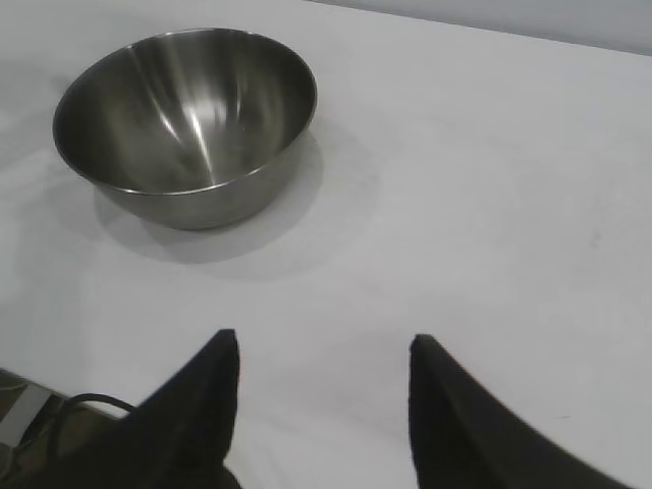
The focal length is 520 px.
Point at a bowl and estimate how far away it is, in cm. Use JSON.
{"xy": [184, 124], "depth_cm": 38.4}
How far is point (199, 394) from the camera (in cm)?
8.9
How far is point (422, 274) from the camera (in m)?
0.31
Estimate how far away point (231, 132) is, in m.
0.38
